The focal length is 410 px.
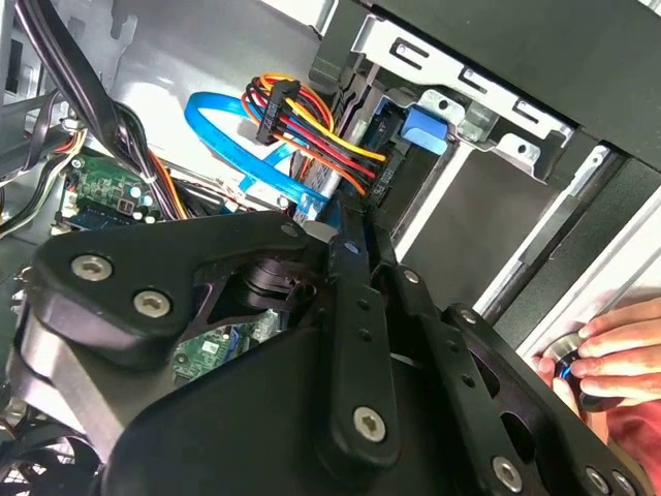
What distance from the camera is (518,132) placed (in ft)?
0.49

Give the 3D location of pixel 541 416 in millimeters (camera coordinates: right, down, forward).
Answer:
(48, 38, 91)

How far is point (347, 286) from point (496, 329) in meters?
0.11

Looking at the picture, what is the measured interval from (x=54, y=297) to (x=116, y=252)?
0.045 feet

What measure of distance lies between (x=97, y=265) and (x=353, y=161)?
4.14 inches

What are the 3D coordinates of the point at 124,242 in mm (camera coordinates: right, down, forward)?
(-39, -1, 79)

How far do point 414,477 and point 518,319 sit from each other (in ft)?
0.41

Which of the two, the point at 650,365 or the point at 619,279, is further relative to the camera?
the point at 619,279

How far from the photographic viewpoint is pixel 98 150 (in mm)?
294

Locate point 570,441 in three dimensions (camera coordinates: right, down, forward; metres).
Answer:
(0.049, 0.040, 0.083)

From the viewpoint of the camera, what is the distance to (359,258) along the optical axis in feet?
0.38

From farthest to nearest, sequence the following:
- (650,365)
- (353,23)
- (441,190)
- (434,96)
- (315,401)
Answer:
(650,365) → (441,190) → (434,96) → (353,23) → (315,401)

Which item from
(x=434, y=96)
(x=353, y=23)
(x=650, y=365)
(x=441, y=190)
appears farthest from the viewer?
(x=650, y=365)

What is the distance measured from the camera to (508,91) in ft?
0.44

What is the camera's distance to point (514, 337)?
0.580ft

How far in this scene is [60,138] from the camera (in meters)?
0.26

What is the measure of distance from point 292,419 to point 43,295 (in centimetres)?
4.4

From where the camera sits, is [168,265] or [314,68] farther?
[314,68]

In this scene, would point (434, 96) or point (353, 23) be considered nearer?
point (353, 23)

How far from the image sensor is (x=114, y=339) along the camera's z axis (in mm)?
65

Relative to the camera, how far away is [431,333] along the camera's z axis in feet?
0.31

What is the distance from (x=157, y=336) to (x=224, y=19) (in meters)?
0.26

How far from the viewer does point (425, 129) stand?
0.490ft
